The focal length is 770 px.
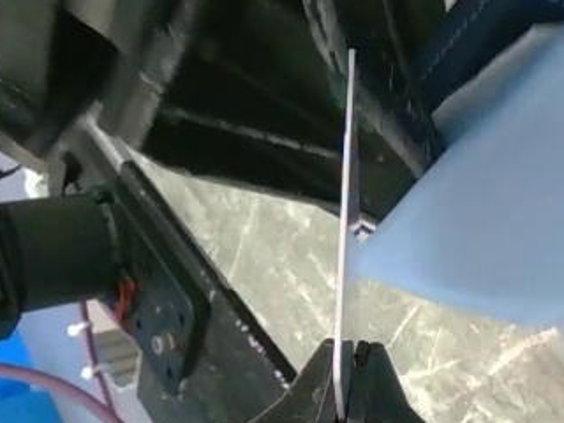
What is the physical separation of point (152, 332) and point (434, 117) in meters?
0.322

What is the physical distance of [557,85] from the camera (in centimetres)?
12.3

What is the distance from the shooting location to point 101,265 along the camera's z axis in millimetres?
442

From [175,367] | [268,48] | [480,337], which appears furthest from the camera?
[175,367]

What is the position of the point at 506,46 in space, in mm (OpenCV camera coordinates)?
(38, -28, 126)

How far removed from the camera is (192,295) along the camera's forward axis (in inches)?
15.65

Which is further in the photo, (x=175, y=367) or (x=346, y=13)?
(x=175, y=367)

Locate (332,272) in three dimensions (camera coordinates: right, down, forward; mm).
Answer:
(21, 25, 310)

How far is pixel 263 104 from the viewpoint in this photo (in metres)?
0.153

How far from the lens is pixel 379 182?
6.21 inches

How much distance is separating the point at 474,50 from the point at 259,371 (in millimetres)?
261

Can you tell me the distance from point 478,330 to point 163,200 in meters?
0.230

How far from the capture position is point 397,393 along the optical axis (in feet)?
0.356

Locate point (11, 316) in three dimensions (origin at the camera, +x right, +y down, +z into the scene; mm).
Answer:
(-136, 54, 407)

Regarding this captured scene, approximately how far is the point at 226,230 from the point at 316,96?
0.231 meters

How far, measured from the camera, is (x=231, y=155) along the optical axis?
166 mm

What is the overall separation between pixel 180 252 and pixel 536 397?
232 millimetres

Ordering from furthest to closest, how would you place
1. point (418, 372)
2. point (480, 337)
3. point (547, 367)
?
point (418, 372) > point (480, 337) > point (547, 367)

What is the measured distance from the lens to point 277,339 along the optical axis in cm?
35.1

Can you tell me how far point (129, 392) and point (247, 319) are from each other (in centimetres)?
16.5

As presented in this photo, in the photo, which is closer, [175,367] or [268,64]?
[268,64]

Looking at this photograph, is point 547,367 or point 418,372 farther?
point 418,372

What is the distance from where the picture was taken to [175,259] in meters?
0.416
